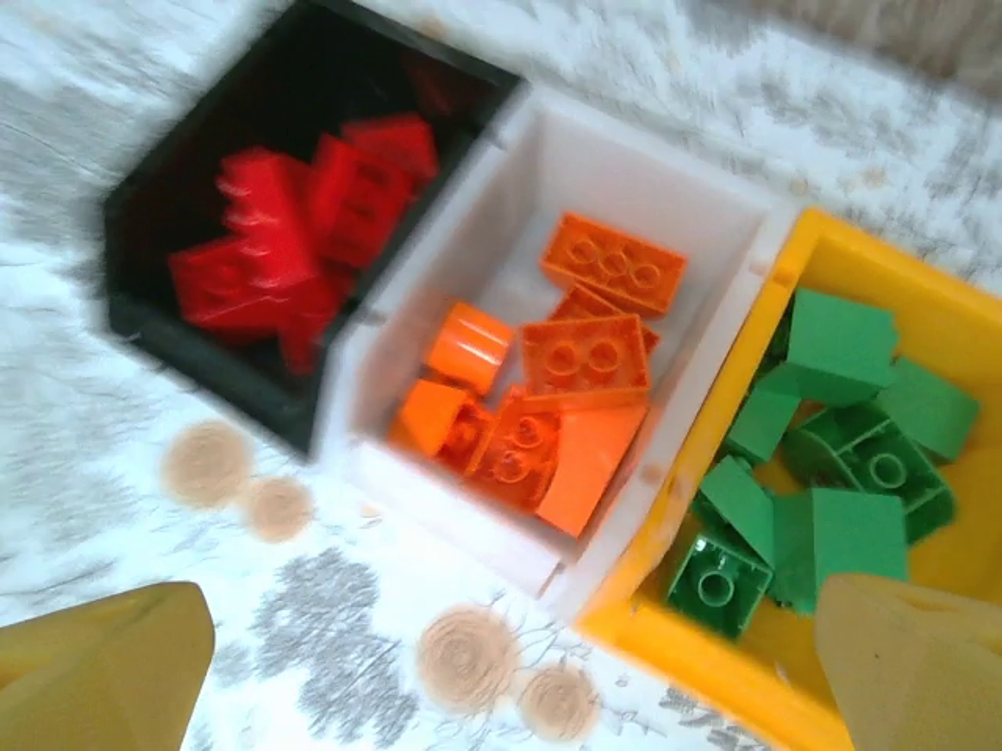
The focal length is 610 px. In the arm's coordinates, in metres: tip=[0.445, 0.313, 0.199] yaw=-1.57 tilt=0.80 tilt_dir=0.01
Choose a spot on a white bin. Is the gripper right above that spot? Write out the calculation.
White bin: at (470, 204)
Spot straight below the gripper: (513, 606)
Offset right in the image ~ -0.014 m
Offset up in the image ~ 0.146 m
Image right, in the arm's axes = (cos(yaw), sin(yaw)) = (cos(-1.57), sin(-1.57)) = (0.001, -1.000)
Image up, in the arm's axes = (-sin(yaw), cos(yaw)) = (1.000, 0.001)
Move = offset right * image right + offset up * image up = -0.014 * (0.001, -1.000) + 0.146 * (1.000, 0.001) = (0.146, 0.014) m
Goal = tip + move = (0.445, 0.313) + (0.146, 0.014) = (0.591, 0.327) m
Distance to move = sqrt(0.146**2 + 0.014**2) = 0.147 m
Lined up (within 0.02 m)? 0.147 >= 0.02, so no
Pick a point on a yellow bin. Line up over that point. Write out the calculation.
Yellow bin: at (703, 657)
Spot straight below the gripper: (513, 606)
Offset right in the image ~ 0.067 m
Offset up in the image ~ -0.019 m
Image right, in the arm's axes = (cos(yaw), sin(yaw)) = (cos(-1.57), sin(-1.57)) = (0.001, -1.000)
Image up, in the arm's axes = (-sin(yaw), cos(yaw)) = (1.000, 0.001)
Move = offset right * image right + offset up * image up = 0.067 * (0.001, -1.000) + (-0.019) * (1.000, 0.001) = (-0.019, -0.067) m
Goal = tip + move = (0.445, 0.313) + (-0.019, -0.067) = (0.426, 0.246) m
Distance to move = sqrt((-0.019)**2 + (-0.067)**2) = 0.070 m
Lined up to begin with (within 0.02 m)? 0.070 >= 0.02, so no
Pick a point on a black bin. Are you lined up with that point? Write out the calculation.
Black bin: at (149, 296)
Spot straight below the gripper: (513, 606)
Offset right in the image ~ -0.160 m
Offset up in the image ~ 0.131 m
Image right, in the arm's axes = (cos(yaw), sin(yaw)) = (cos(-1.57), sin(-1.57)) = (0.001, -1.000)
Image up, in the arm's axes = (-sin(yaw), cos(yaw)) = (1.000, 0.001)
Move = offset right * image right + offset up * image up = -0.160 * (0.001, -1.000) + 0.131 * (1.000, 0.001) = (0.131, 0.160) m
Goal = tip + move = (0.445, 0.313) + (0.131, 0.160) = (0.576, 0.473) m
Distance to move = sqrt(0.131**2 + 0.160**2) = 0.207 m
Lined up (within 0.02 m)? 0.207 >= 0.02, so no
